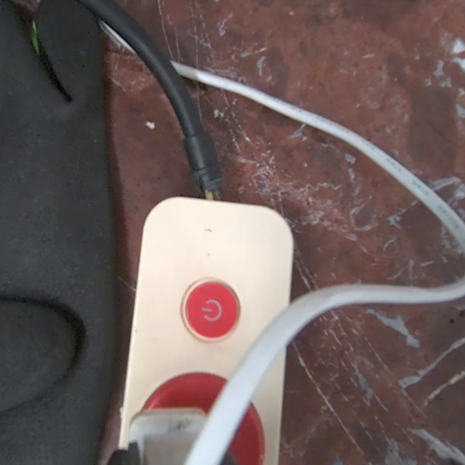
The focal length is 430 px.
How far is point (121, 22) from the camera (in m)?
0.152
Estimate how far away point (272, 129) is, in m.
0.166
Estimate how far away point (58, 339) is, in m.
0.135
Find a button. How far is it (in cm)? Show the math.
Pixel: (210, 309)
Edge pixels: (190, 288), (232, 330)
Size in pixels = √((232 - 190)² + (330 - 288)²) = 59 px
True size ≈ 1.7 cm
Depth = focal length · true size / size in pixels = 430 · 1.7 / 59 = 12.4 cm
